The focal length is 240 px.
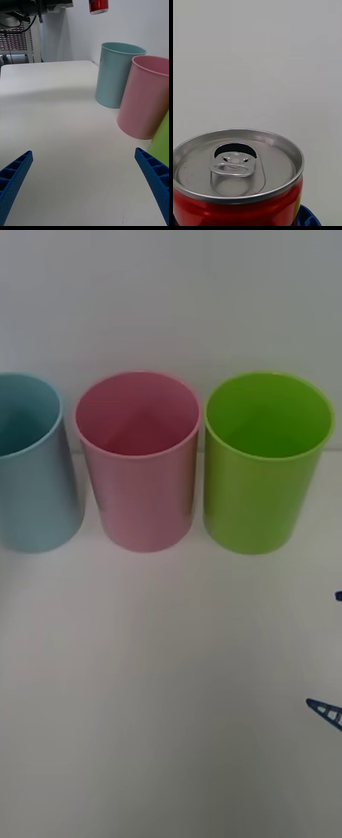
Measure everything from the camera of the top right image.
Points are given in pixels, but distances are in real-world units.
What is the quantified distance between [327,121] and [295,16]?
21.5 cm

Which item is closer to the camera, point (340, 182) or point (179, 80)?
point (179, 80)

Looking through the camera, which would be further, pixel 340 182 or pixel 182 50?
pixel 340 182

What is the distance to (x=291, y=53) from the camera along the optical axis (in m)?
0.47

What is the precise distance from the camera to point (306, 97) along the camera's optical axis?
0.47 m

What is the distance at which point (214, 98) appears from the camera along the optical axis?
42.2 centimetres

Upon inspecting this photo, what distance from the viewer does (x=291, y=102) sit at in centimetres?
45.7

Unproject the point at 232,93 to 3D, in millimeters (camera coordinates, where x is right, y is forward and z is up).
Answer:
(-47, 430, 34)

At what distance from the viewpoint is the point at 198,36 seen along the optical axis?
422 mm

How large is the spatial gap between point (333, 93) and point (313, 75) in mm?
57

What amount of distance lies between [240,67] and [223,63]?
0.107 ft

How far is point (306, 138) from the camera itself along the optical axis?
465 millimetres

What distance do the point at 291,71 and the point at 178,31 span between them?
22.0 cm

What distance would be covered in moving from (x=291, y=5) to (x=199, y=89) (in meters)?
0.24

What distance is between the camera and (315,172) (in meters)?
0.47

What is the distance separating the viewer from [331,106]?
48.4 centimetres

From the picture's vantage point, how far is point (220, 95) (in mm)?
425

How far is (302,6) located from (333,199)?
396 millimetres

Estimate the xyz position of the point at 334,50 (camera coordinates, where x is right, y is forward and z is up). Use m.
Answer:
(0.153, 0.490, 0.123)

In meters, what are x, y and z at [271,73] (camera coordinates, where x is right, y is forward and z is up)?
(0.026, 0.452, 0.074)

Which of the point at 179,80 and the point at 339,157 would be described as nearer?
the point at 179,80
